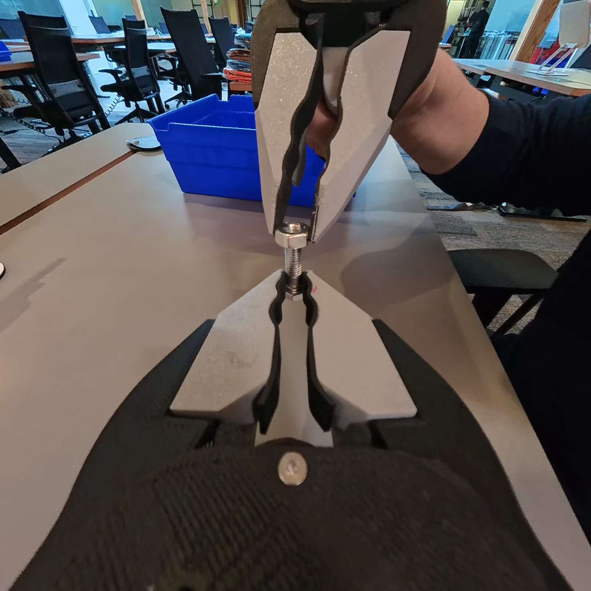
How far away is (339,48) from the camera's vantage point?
0.449 feet

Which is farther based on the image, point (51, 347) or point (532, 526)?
point (51, 347)

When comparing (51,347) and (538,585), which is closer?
(538,585)

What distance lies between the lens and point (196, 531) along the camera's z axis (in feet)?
0.14

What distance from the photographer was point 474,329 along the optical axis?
9.13 inches

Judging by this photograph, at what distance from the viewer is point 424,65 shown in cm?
11.0

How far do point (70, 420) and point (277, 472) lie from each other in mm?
208

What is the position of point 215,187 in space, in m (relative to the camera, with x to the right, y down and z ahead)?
(-0.128, -0.172, 0.397)

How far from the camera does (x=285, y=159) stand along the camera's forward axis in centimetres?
12.2

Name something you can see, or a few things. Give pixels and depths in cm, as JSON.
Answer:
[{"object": "grey table", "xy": [127, 255], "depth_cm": 30.2}, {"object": "blue bin", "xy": [217, 150], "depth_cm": 34.4}, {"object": "silver bolt", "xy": [293, 265], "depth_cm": 13.6}, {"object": "silver hex nut", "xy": [291, 235], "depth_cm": 12.4}]

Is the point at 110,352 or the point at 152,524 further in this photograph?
the point at 110,352

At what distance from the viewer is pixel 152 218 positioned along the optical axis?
0.36 metres

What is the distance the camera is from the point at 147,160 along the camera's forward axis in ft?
1.69

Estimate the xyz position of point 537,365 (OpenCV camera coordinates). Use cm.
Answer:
(25.7, 7.4, 26.3)

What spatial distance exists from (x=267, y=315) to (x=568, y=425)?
0.979ft

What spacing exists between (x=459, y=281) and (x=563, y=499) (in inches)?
7.45

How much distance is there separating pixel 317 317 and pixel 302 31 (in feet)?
0.49

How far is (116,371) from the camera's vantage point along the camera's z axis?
20.1 centimetres
